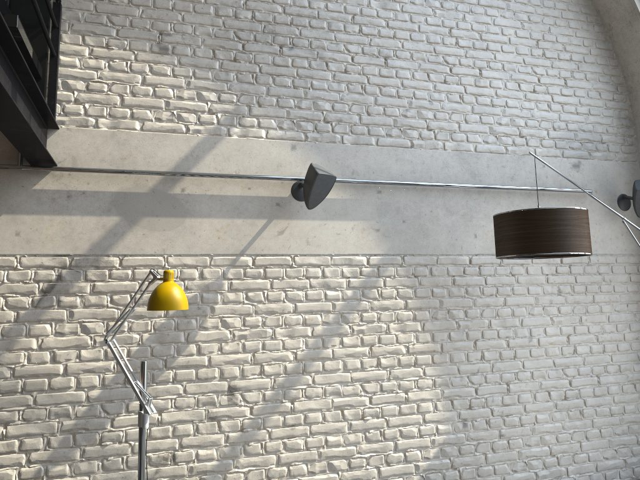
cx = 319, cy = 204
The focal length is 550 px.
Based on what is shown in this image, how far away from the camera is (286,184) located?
375 centimetres

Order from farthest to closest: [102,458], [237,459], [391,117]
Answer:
[391,117] > [237,459] > [102,458]

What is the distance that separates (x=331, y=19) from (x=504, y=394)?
9.87 feet

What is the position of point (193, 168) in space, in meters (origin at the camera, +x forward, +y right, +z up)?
(3.58, -0.82, 0.23)

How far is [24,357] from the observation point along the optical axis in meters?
3.13

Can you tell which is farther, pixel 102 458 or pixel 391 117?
pixel 391 117

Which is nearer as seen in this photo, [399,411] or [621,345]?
[399,411]

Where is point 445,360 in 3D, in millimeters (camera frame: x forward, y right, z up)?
(3907, 885, -1108)

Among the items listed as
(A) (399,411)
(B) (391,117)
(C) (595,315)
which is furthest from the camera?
(C) (595,315)

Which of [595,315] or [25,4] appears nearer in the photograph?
[25,4]

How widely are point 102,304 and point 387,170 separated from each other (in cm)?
210

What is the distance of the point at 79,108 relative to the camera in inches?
135

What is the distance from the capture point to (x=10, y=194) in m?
3.23

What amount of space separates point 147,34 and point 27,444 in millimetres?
2556

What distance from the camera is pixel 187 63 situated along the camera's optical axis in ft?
12.1

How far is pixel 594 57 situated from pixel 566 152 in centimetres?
94

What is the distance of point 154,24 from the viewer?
3.65 meters

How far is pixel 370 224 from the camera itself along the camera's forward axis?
390cm

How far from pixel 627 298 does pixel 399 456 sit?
2307 mm

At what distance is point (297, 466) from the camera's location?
11.5ft

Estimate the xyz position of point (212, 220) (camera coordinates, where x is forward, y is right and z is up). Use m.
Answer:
(3.57, -0.70, -0.10)

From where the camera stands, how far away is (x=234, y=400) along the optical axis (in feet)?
11.3

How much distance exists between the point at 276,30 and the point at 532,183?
7.54 ft
